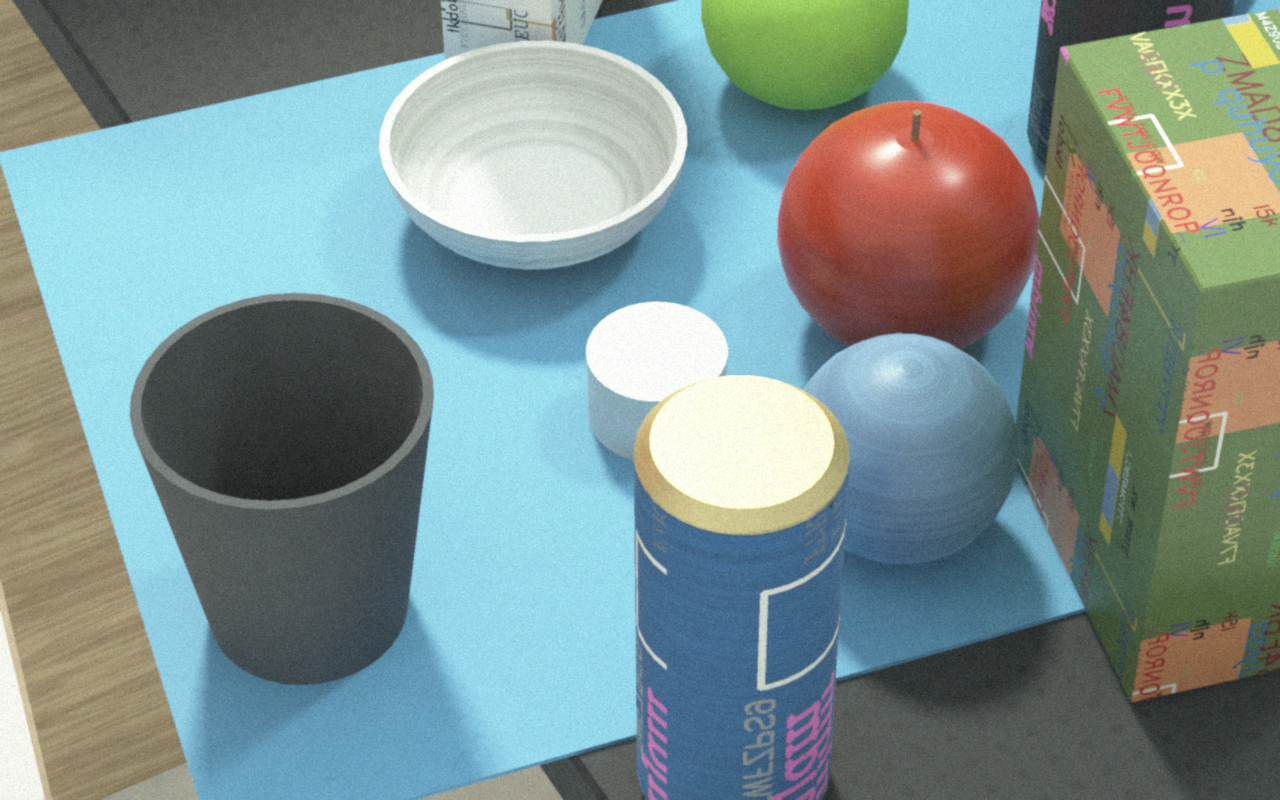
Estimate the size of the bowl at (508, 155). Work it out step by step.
Actual size ≈ 9.7 cm
Endpoints: (381, 155), (684, 155)
Size in the image = 684 - 381 = 303 px
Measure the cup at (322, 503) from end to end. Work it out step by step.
Actual size ≈ 10.9 cm
Endpoints: (241, 299), (382, 654)
Size in the image = √((382 - 241)² + (654 - 299)²) = 382 px
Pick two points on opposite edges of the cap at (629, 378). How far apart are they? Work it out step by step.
Actual size ≈ 4.7 cm
Endpoints: (588, 416), (702, 314)
Size in the image = √((702 - 588)² + (416 - 314)²) = 153 px
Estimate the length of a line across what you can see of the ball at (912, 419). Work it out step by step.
Actual size ≈ 6.5 cm
Endpoints: (890, 334), (947, 555)
Size in the image = √((947 - 890)² + (555 - 334)²) = 228 px
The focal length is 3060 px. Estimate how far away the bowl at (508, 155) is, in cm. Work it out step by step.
Depth = focal length · actual size / size in the image = 3060 · 9.7 / 303 = 98.0 cm
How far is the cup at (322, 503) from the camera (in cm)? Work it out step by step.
Depth = focal length · actual size / size in the image = 3060 · 10.9 / 382 = 87.3 cm
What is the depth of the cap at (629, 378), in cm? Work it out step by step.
Depth = focal length · actual size / size in the image = 3060 · 4.7 / 153 = 94.0 cm
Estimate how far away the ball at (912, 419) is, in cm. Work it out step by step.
Depth = focal length · actual size / size in the image = 3060 · 6.5 / 228 = 87.2 cm
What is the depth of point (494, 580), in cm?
89.4
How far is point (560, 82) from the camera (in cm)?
102.2
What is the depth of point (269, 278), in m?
0.985
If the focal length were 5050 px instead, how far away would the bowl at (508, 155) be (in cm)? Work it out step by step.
Depth = focal length · actual size / size in the image = 5050 · 9.7 / 303 = 161.7 cm
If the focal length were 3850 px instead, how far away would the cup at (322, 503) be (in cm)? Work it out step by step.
Depth = focal length · actual size / size in the image = 3850 · 10.9 / 382 = 109.9 cm
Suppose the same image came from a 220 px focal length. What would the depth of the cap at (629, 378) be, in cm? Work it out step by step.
Depth = focal length · actual size / size in the image = 220 · 4.7 / 153 = 6.8 cm
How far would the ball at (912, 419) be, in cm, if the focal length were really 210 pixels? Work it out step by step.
Depth = focal length · actual size / size in the image = 210 · 6.5 / 228 = 6.0 cm
